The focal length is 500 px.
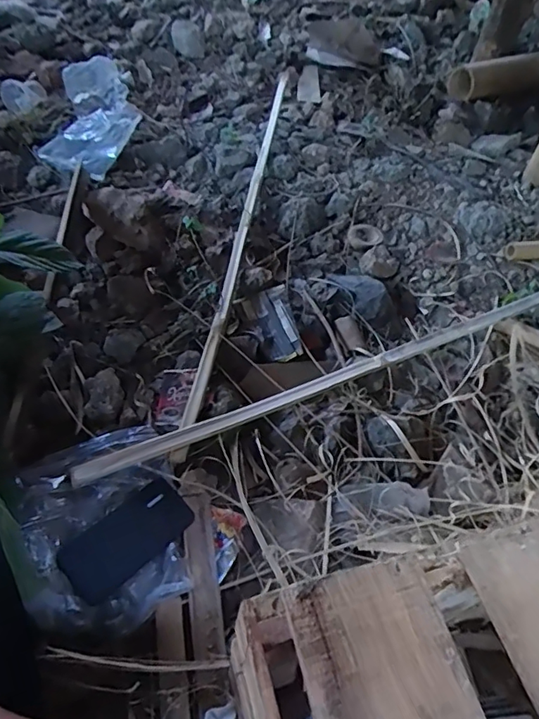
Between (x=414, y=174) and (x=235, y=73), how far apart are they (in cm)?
55.9

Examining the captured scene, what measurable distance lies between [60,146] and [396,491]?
0.927m

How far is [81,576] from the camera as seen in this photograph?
595 millimetres

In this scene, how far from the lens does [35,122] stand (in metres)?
1.060

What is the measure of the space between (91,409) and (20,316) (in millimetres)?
176

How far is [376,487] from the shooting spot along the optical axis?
70.7 cm

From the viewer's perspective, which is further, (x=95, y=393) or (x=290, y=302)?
(x=290, y=302)

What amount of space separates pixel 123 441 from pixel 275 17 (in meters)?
1.413

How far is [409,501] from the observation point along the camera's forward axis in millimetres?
696

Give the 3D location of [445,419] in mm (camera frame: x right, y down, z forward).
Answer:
(282, 97, 808)

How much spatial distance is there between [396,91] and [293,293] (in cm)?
67.1

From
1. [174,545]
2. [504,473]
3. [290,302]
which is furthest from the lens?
[290,302]

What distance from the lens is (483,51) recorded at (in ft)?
4.532

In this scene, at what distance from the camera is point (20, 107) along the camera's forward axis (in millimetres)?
1170

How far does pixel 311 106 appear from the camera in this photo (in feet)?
4.135

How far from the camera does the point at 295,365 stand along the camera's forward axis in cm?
82.7

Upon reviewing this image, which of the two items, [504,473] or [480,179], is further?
[480,179]

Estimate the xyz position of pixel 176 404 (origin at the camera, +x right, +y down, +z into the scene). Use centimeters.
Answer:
(-14.0, 6.8, 75.8)

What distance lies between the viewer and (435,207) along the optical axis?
1.069m

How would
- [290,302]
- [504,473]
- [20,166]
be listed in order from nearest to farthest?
[504,473] < [290,302] < [20,166]

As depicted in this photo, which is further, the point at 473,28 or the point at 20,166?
the point at 473,28

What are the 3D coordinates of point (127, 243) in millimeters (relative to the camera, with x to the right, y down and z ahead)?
(-261, -212, 922)

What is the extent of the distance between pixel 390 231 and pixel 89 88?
0.813 metres
